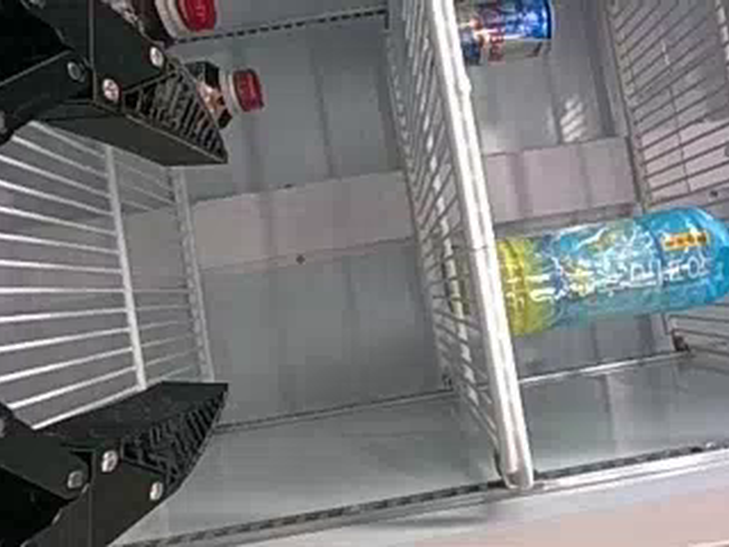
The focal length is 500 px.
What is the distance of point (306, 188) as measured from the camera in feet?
1.998

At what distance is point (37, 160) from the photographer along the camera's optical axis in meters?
0.637

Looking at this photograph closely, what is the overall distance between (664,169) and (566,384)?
26.3 centimetres

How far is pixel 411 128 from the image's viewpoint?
0.588 m

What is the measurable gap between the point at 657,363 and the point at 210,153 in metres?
0.556

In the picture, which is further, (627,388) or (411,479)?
(627,388)

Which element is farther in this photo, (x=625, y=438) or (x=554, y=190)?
(x=554, y=190)

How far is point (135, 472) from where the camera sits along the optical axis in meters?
0.124

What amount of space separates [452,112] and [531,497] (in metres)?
0.226

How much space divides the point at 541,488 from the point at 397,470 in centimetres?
11.3

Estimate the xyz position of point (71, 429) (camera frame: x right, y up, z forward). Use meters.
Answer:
(-0.072, -0.038, 0.126)

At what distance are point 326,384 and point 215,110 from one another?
13.12 inches

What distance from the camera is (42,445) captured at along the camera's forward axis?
0.099 metres

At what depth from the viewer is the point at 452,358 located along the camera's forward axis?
1.856 ft

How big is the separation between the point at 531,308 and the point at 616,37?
48.6 cm

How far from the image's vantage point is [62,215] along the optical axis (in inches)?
24.71

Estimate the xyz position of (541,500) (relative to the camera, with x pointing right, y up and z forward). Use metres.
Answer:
(0.102, -0.132, 0.280)

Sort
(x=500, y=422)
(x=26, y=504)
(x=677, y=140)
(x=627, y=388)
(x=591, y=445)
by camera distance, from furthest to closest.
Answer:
(x=677, y=140) > (x=627, y=388) > (x=591, y=445) > (x=500, y=422) > (x=26, y=504)

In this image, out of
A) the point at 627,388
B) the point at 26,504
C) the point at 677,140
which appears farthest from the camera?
the point at 677,140

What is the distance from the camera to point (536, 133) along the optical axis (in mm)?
619

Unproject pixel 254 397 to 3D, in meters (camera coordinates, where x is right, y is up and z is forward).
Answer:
(-0.133, -0.151, 0.612)

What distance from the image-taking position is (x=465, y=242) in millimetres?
265

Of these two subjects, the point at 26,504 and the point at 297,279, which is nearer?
the point at 26,504
